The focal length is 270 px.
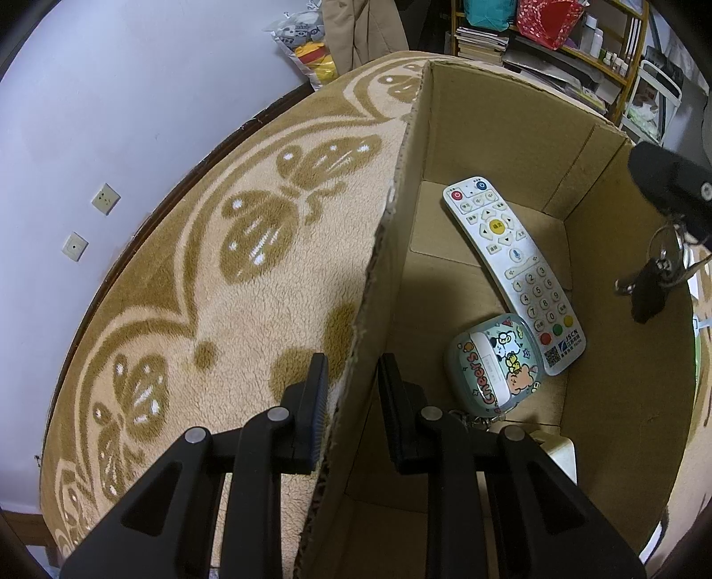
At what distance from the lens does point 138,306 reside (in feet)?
0.733

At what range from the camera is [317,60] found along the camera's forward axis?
758 millimetres

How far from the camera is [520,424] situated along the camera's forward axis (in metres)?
0.134

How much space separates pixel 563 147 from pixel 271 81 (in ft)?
3.772

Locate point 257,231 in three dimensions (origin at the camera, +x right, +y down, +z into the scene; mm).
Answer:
(-84, -53, 230)

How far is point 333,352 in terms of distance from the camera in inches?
6.86

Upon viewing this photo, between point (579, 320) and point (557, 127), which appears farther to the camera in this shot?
point (579, 320)

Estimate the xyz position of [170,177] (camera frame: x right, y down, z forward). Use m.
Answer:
(-0.673, -0.417, 0.788)

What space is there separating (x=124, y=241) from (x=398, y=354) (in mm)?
1079

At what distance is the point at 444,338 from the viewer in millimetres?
160

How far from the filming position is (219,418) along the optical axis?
6.54 inches

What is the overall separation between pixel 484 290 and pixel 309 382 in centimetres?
13.1

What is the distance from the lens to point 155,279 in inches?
9.20

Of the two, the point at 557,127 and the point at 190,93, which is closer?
the point at 557,127

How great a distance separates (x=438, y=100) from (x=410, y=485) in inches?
9.07

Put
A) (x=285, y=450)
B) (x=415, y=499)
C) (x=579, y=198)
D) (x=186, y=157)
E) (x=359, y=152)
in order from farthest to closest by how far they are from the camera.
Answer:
1. (x=186, y=157)
2. (x=359, y=152)
3. (x=579, y=198)
4. (x=415, y=499)
5. (x=285, y=450)

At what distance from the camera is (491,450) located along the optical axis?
6.2 cm

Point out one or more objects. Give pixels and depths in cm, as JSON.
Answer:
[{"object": "box", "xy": [503, 120], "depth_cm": 12.7}, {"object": "cartoon case", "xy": [494, 363], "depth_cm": 12.9}, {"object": "rug", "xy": [214, 285], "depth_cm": 21.7}, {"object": "remote", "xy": [512, 267], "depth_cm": 15.1}]
